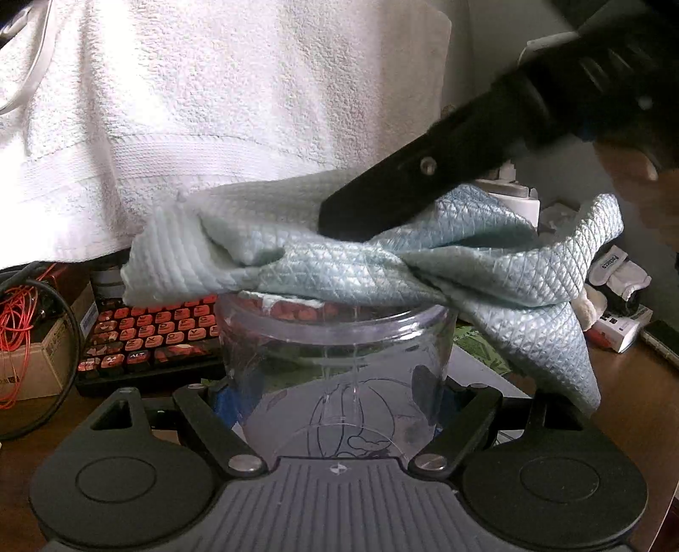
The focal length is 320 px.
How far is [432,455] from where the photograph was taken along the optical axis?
0.06 m

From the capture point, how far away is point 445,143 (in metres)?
0.08

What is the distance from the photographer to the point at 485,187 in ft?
0.83

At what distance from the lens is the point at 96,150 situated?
0.700 ft

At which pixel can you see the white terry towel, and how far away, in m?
[212,106], 0.249 m

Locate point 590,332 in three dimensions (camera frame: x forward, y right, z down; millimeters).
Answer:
(252, 264, 39)

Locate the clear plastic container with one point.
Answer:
(335, 361)

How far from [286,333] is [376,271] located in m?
0.03

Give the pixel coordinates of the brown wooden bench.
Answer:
(637, 404)

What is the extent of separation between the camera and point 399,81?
34.0 cm

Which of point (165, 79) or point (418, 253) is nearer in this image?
point (418, 253)

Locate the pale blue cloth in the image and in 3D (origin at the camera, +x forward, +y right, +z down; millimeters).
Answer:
(467,263), at (79, 34, -8)

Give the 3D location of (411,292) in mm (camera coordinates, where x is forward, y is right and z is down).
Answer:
(89, 21, -1)

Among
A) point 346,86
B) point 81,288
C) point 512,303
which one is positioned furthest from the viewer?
point 346,86

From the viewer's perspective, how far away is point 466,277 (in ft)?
0.26

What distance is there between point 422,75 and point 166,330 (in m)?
0.45

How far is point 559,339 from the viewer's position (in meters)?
0.07

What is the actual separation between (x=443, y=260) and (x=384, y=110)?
345mm

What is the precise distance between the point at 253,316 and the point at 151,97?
10.62 inches

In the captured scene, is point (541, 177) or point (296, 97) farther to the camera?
point (541, 177)

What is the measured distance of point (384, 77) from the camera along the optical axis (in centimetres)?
32.5
